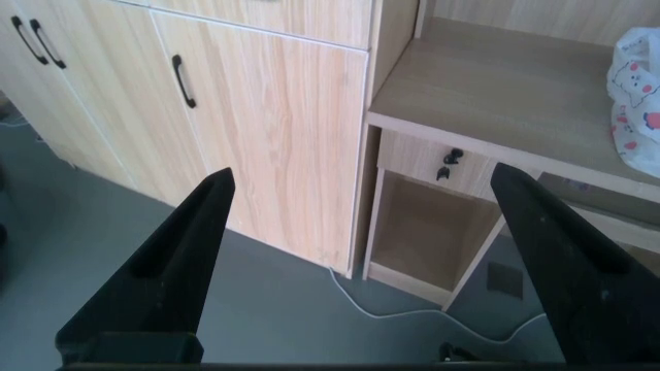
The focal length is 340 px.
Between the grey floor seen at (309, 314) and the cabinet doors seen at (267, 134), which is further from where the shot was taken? The grey floor.
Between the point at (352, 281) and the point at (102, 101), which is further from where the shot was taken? The point at (352, 281).
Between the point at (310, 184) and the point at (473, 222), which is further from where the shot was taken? The point at (473, 222).
